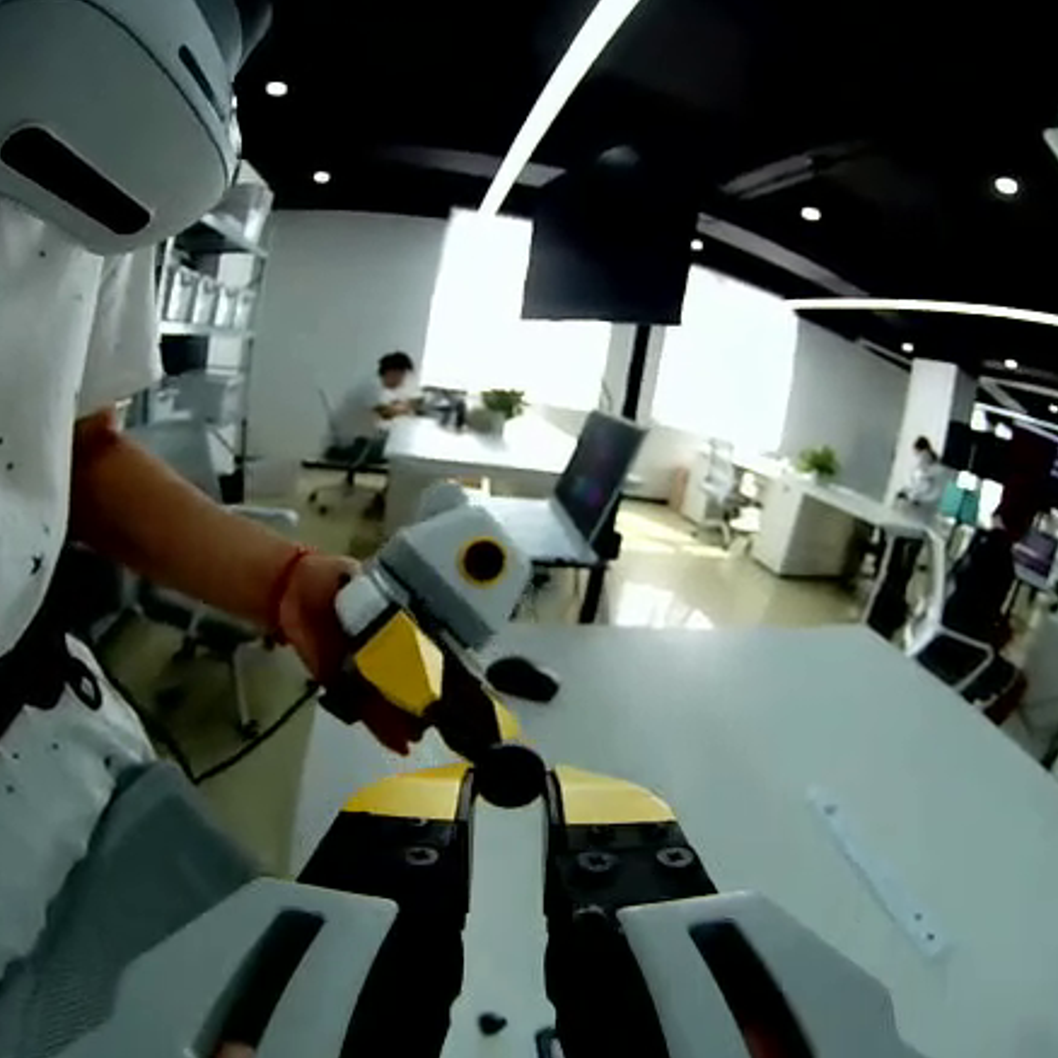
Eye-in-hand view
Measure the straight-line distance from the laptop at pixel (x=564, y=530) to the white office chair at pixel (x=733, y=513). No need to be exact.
154 inches
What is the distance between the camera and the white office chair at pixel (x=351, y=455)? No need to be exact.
133 inches
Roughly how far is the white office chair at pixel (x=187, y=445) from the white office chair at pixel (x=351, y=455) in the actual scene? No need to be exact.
72 inches
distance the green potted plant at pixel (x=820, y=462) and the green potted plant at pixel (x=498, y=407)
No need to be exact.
115 inches
